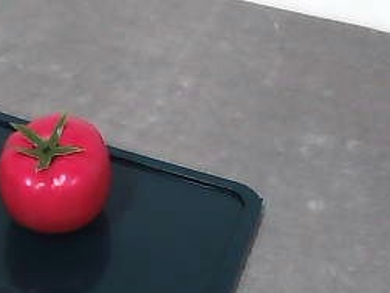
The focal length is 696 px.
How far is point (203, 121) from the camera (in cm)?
59.9
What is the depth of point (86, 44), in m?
0.68
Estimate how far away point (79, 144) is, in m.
0.47
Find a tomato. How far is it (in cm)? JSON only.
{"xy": [53, 172], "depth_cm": 45.2}
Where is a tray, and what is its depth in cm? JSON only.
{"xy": [173, 247], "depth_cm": 49.0}
